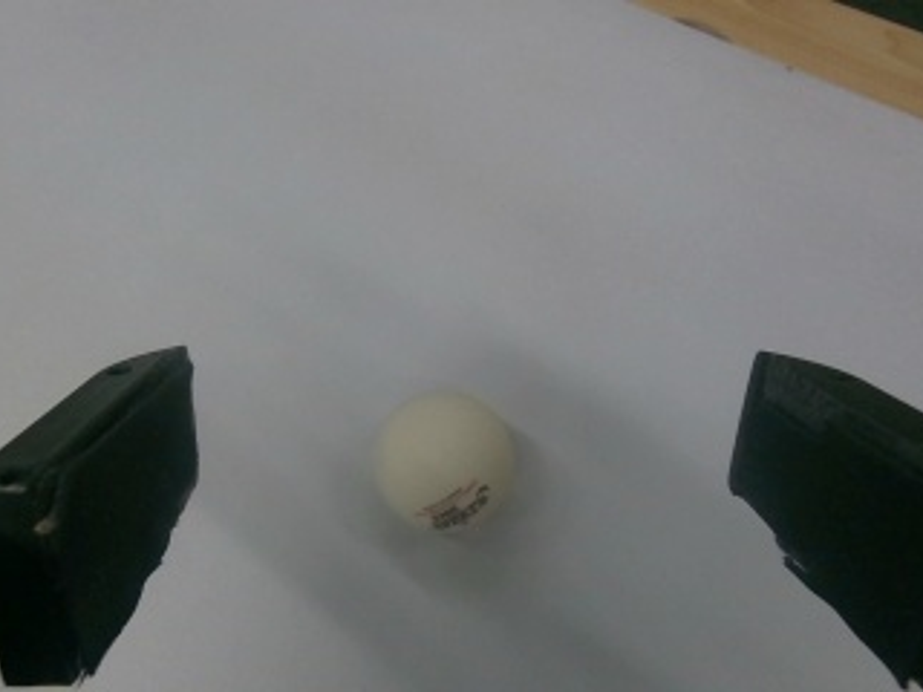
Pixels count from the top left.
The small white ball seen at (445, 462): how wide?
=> 4 centimeters.
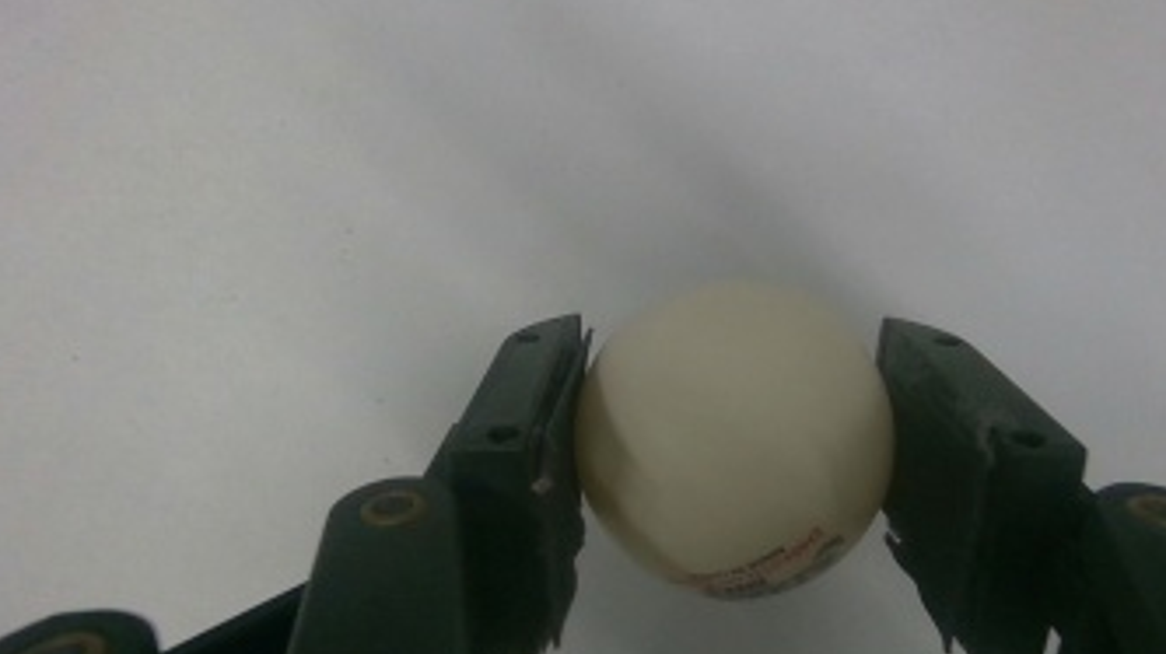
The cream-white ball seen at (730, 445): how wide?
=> 3 centimeters.
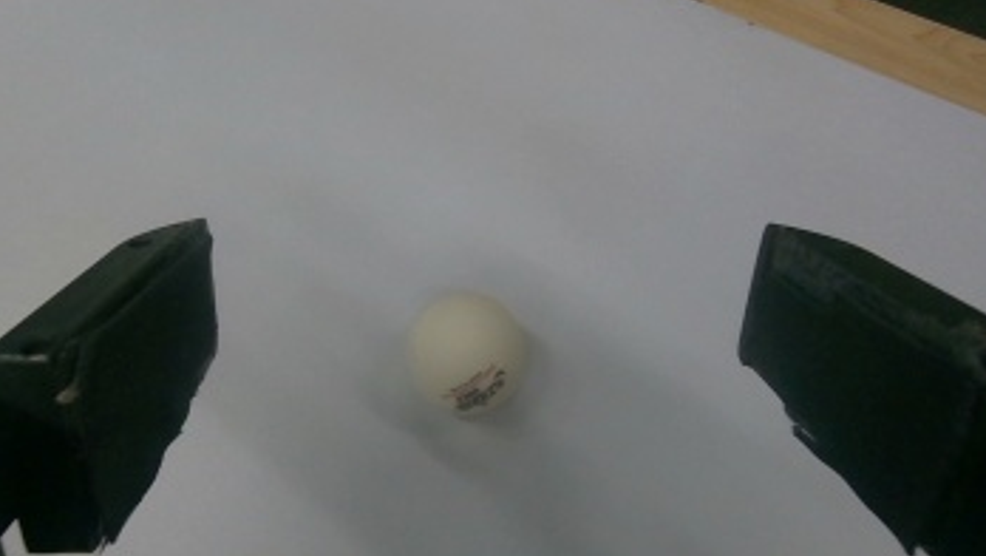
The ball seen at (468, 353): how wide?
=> 4 centimeters.
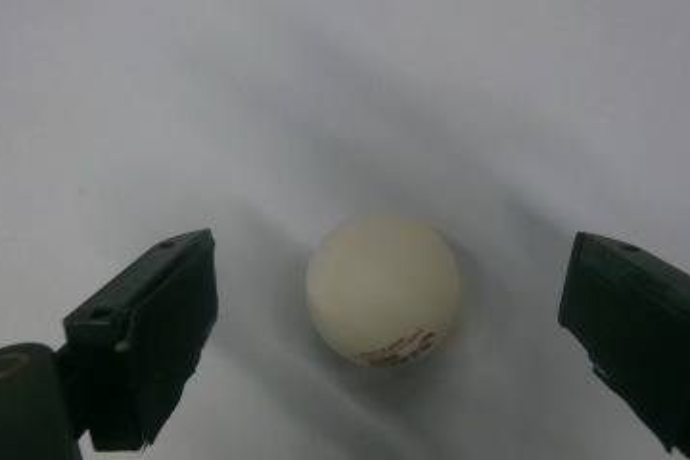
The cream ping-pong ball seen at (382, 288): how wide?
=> 4 centimeters.
